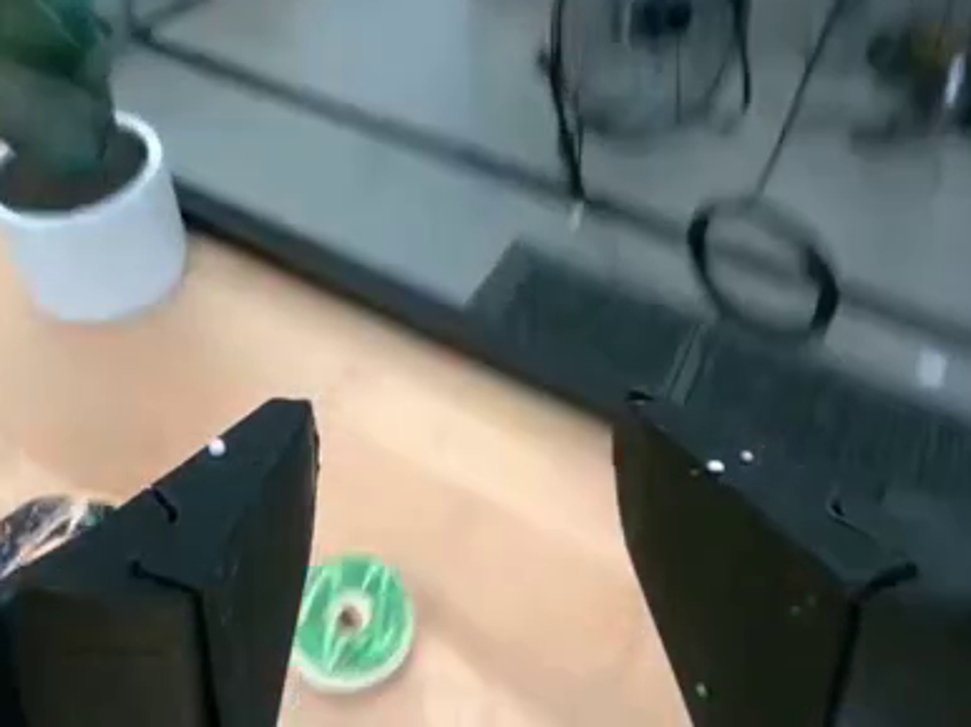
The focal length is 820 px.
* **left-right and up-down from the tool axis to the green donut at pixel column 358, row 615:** left 0.9 inches / down 7.0 inches
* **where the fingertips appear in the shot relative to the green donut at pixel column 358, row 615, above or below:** above
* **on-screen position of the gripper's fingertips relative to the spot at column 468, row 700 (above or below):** above
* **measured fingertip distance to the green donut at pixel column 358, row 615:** 9.4 inches
